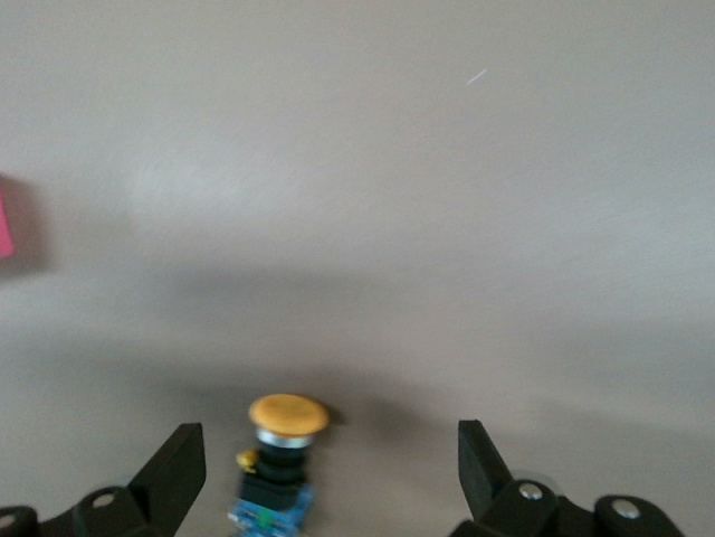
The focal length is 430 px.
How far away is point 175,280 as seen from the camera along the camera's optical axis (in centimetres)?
26.3

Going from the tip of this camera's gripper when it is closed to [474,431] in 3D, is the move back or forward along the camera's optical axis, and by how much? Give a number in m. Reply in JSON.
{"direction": "back", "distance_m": 0.027}

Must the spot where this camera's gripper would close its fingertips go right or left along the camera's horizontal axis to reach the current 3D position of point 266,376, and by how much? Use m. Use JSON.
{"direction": "left", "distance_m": 0.045}

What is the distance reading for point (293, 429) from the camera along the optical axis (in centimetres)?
23.3

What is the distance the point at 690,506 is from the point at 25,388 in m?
0.401

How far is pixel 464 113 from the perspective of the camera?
23.0cm

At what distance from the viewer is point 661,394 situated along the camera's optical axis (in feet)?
0.711

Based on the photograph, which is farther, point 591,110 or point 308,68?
point 308,68

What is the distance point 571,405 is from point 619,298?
2.40 inches

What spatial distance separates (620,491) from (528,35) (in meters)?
0.240

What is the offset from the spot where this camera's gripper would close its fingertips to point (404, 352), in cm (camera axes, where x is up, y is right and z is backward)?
(1.4, 3.6, -7.7)

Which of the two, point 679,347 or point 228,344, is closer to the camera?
point 679,347

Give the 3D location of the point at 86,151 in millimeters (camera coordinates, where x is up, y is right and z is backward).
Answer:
(74, -171, -268)

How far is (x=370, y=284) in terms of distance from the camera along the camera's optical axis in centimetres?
24.1

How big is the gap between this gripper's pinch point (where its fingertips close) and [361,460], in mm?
98

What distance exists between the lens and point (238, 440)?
26.1cm

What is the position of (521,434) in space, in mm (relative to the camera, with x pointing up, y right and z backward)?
(-88, 86, -231)

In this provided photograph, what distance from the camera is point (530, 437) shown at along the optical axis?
0.230m

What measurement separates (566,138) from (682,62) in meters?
0.062

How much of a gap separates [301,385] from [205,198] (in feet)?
0.405

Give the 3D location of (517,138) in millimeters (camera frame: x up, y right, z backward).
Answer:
(69, 83, -226)

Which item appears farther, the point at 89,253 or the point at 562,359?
the point at 89,253

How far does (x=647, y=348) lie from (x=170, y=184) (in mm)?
278

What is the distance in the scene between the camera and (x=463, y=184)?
0.231 m

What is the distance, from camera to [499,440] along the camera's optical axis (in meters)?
0.233
